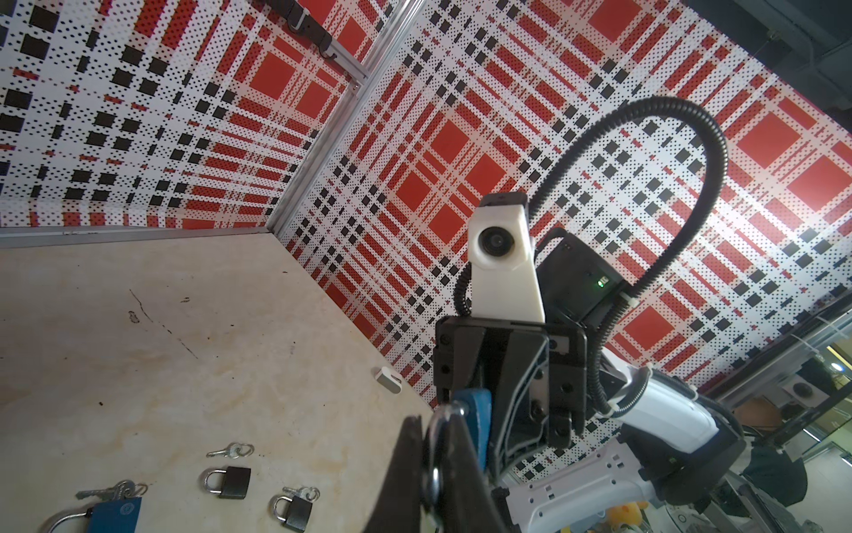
Relative to the jaws, the side-to-side position of the padlock at (235,474) is 24.6 cm left.
The picture puts the padlock at (235,474) at a depth of 37.8 cm.
Aligning the fingers with the padlock at (235,474), as seen in the wrist camera, takes a vertical move of 30.4 cm down.
